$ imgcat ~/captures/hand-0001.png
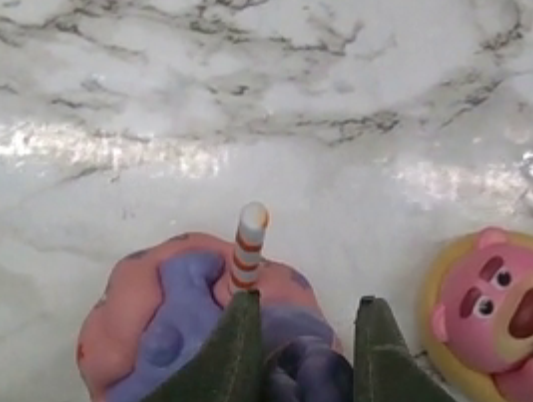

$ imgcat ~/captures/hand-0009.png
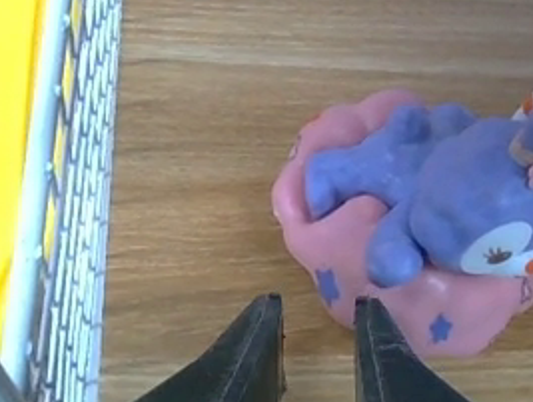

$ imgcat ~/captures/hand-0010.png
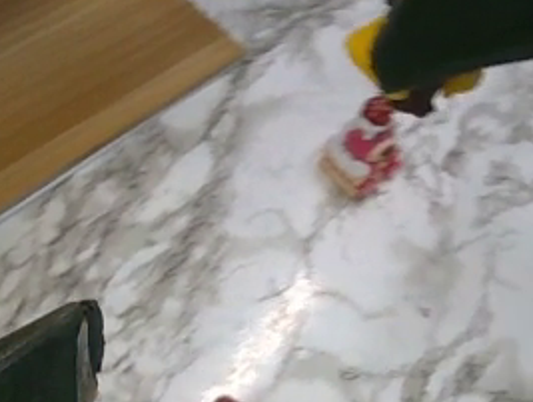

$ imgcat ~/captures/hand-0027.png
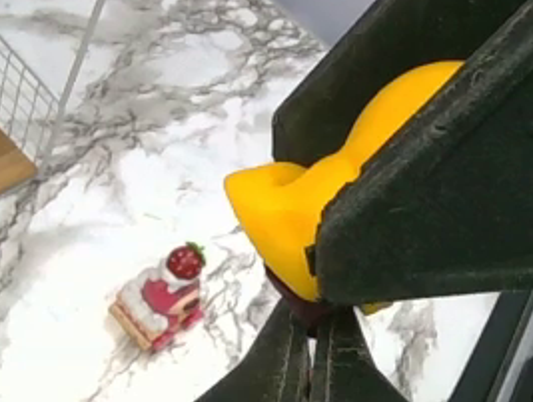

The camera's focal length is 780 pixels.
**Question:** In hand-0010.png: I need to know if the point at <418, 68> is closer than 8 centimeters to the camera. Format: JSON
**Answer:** {"estimate": false}

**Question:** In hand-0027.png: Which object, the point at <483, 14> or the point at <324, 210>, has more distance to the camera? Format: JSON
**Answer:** {"estimate": "point at <483, 14>"}

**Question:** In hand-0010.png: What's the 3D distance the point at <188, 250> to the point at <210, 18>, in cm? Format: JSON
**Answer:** {"estimate_cm": 19.0}

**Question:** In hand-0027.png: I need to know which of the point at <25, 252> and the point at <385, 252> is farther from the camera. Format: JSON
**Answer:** {"estimate": "point at <25, 252>"}

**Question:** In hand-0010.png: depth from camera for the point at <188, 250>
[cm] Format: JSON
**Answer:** {"estimate_cm": 51.1}

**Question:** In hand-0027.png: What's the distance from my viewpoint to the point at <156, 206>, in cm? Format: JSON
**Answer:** {"estimate_cm": 57.3}

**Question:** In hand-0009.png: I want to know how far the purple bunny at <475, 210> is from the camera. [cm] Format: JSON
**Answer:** {"estimate_cm": 13.2}

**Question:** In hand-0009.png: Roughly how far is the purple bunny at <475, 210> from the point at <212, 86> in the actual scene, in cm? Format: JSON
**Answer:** {"estimate_cm": 8.7}

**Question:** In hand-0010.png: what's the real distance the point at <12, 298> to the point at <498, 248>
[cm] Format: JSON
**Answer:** {"estimate_cm": 32.1}

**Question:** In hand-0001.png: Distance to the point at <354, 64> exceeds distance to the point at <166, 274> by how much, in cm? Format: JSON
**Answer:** {"estimate_cm": 5.4}

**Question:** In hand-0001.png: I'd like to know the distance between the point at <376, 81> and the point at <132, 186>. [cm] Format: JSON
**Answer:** {"estimate_cm": 8.1}

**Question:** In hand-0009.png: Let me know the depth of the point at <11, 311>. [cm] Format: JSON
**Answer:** {"estimate_cm": 10.0}

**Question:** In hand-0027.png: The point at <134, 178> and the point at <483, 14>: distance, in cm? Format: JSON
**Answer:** {"estimate_cm": 45.9}

